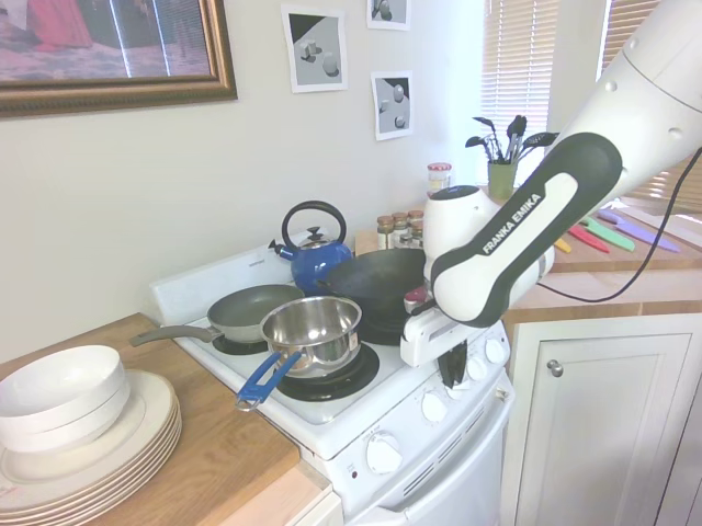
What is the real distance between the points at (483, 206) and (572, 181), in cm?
17.7
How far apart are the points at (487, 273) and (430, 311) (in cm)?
19.4
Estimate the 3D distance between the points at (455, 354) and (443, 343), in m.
0.06
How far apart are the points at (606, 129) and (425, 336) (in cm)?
36.0
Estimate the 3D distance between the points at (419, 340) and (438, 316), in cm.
4.6
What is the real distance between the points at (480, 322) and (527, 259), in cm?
9.8
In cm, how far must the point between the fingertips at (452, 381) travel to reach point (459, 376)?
2.1
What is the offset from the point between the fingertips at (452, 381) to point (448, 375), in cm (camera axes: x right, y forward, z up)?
-1.2, -1.7, 1.6
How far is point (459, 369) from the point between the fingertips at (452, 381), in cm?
3.5
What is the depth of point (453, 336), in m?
0.67
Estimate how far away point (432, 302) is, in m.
0.64
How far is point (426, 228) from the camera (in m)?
0.61
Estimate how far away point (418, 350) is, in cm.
63.2
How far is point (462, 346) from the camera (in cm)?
71.0
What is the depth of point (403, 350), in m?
0.65
